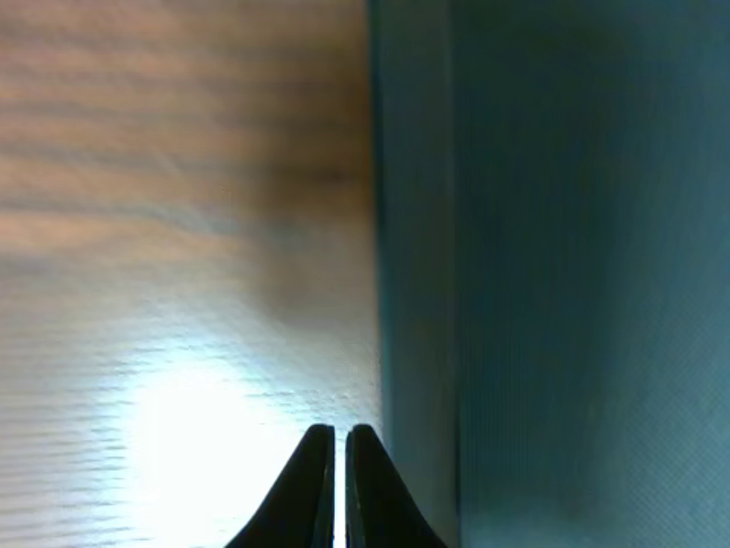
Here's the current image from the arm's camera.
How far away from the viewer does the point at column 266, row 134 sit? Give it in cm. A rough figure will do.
15 cm.
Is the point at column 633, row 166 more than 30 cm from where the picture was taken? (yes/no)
No.
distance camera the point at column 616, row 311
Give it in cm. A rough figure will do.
15 cm.
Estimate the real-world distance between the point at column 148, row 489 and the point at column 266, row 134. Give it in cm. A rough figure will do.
12 cm.
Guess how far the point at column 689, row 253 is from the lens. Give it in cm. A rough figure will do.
15 cm.
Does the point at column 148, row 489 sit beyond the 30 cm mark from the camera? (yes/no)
No.
